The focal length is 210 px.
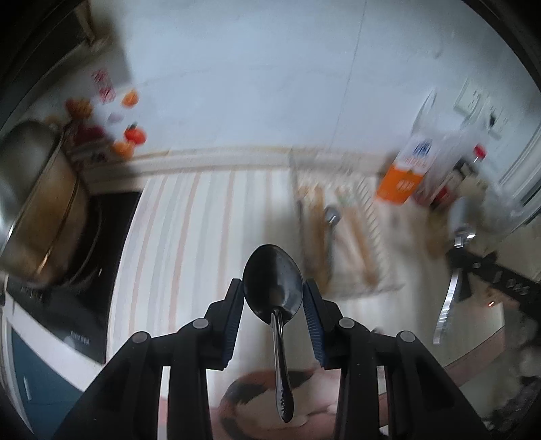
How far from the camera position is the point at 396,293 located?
32.4 cm

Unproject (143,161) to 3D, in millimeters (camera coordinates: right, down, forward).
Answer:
(-310, -167, 415)

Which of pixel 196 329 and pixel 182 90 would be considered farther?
pixel 182 90

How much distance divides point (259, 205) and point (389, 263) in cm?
28.5

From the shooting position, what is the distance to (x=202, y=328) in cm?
7.2

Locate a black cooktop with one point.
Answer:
(68, 304)

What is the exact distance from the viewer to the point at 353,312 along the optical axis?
12.20 inches

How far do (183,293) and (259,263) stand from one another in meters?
0.260

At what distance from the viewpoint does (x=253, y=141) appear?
0.409 metres

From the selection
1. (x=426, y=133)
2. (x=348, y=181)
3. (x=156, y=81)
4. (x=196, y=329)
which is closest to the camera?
(x=196, y=329)

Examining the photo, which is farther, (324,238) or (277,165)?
(277,165)

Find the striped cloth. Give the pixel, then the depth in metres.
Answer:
[189, 237], 0.368 metres

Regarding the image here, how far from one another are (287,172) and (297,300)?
0.379 m

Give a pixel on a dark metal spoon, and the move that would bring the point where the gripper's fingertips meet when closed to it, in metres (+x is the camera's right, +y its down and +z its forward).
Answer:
[274, 288], offset (0.002, -0.002, -0.019)

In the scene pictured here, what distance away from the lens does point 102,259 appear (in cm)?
32.6

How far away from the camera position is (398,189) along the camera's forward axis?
38.8 cm

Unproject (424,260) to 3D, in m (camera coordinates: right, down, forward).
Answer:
(0.337, 0.067, 0.356)

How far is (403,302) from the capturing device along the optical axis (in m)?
0.314

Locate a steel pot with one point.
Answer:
[37, 202]

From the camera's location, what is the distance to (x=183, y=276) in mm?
330

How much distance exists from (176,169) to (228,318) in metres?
0.461
